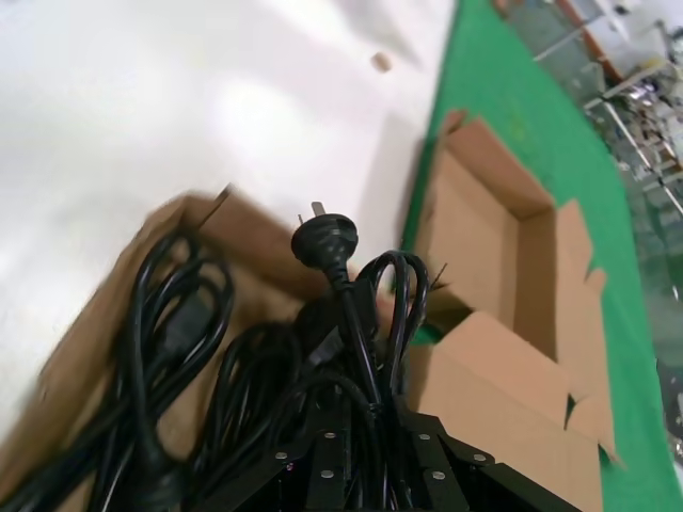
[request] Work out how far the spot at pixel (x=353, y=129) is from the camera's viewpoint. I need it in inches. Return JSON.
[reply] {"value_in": 17.1}
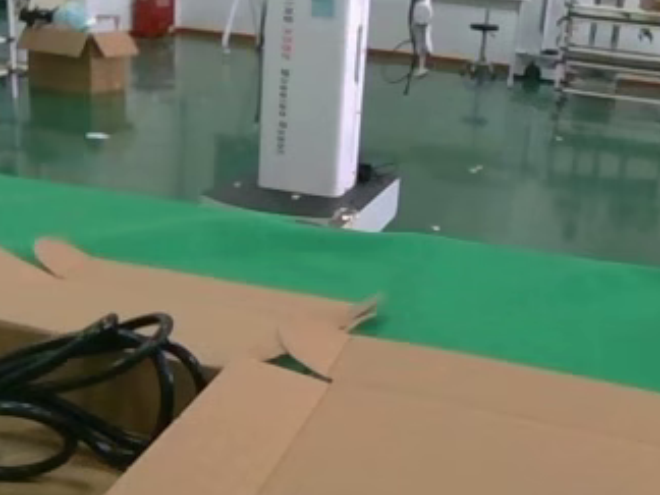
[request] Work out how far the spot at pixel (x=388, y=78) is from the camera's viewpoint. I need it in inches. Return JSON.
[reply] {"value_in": 238.6}
